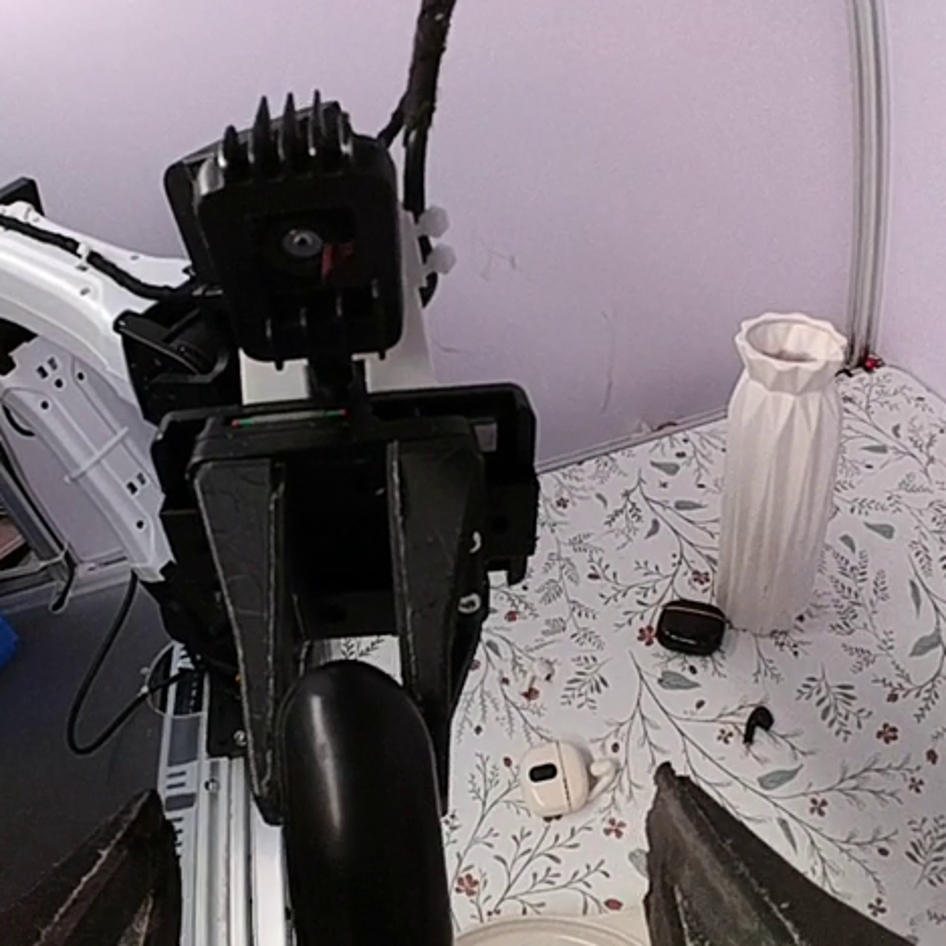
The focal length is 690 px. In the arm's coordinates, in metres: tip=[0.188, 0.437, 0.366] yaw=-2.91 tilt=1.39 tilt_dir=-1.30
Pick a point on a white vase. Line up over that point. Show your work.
White vase: pixel (787, 410)
Spot straight below the gripper: (427, 849)
Offset right in the picture ~ 0.200 m
Offset up in the picture ~ 0.269 m
Picture right, in the arm's axes = (cos(yaw), sin(yaw)) = (cos(-2.91), sin(-2.91)) = (-0.973, -0.230)
Picture up, in the arm's axes = (-sin(yaw), cos(yaw)) = (0.230, -0.973)
Move = offset right * picture right + offset up * picture up = 0.200 * (-0.973, -0.230) + 0.269 * (0.230, -0.973) = (-0.133, -0.308) m
New position = tip + move = (0.188, 0.437) + (-0.133, -0.308) = (0.055, 0.129) m
Length of the move = sqrt((-0.133)**2 + (-0.308)**2) = 0.335 m
Lined up to begin with (within 0.02 m)? 0.335 >= 0.02, so no
